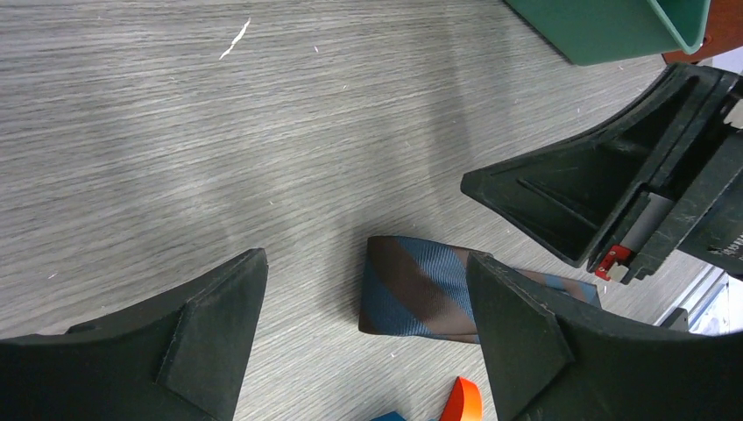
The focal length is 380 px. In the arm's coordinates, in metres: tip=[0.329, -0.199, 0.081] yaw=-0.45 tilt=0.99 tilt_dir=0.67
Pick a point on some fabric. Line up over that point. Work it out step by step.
Fabric: pixel (413, 285)
Spot straight below the gripper: (298, 243)
Error right in the picture ≈ 0.045 m
Error up in the picture ≈ -0.020 m
Picture right, in the arm's axes = (cos(yaw), sin(yaw)) = (cos(-0.45), sin(-0.45)) = (0.900, -0.435)
Picture up, in the arm's axes = (-sin(yaw), cos(yaw)) = (0.435, 0.900)
Move = error right * picture right + error up * picture up = 0.045 * (0.900, -0.435) + (-0.020) * (0.435, 0.900) = (0.032, -0.038) m
Goal = tip + move = (0.329, -0.199) + (0.032, -0.038) = (0.361, -0.237) m
Distance to move = sqrt(0.032^2 + (-0.038)^2) = 0.050 m
Already lined up (within 0.02 m)? 0.050 >= 0.02, so no
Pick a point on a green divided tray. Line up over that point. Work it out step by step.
Green divided tray: pixel (599, 31)
Spot straight below the gripper: (298, 243)
Error right in the picture ≈ 0.216 m
Error up in the picture ≈ 0.149 m
Picture right, in the arm's axes = (cos(yaw), sin(yaw)) = (cos(-0.45), sin(-0.45)) = (0.900, -0.435)
Picture up, in the arm's axes = (-sin(yaw), cos(yaw)) = (0.435, 0.900)
Move = error right * picture right + error up * picture up = 0.216 * (0.900, -0.435) + 0.149 * (0.435, 0.900) = (0.259, 0.040) m
Goal = tip + move = (0.329, -0.199) + (0.259, 0.040) = (0.588, -0.159) m
Distance to move = sqrt(0.259^2 + 0.040^2) = 0.262 m
Already lined up (within 0.02 m)? 0.262 >= 0.02, so no
